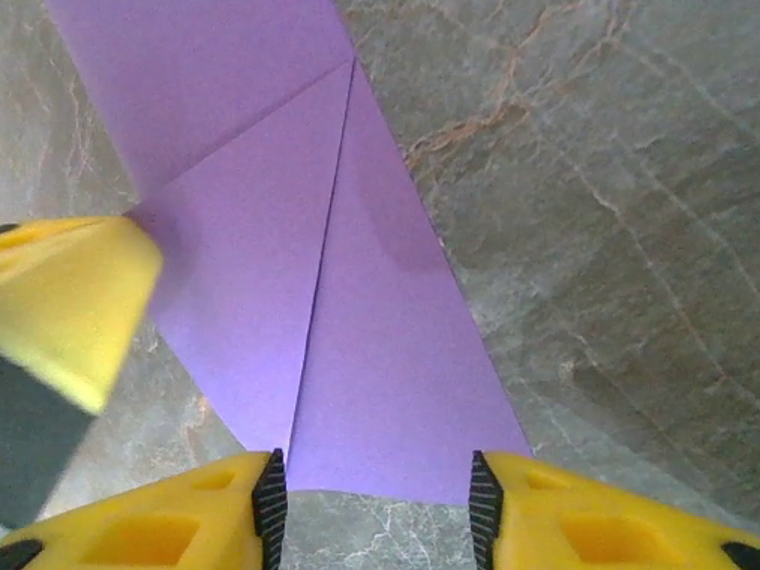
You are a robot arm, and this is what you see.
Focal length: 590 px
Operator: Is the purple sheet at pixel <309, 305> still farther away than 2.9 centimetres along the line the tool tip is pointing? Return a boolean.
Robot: true
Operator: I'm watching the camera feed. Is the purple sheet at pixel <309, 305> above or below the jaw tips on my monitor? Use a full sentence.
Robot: In the image, the purple sheet at pixel <309, 305> is above the jaw tips.
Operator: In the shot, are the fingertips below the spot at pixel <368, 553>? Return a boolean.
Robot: False.
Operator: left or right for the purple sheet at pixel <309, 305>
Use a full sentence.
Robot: In the photo, the purple sheet at pixel <309, 305> is found to the left of the gripper.
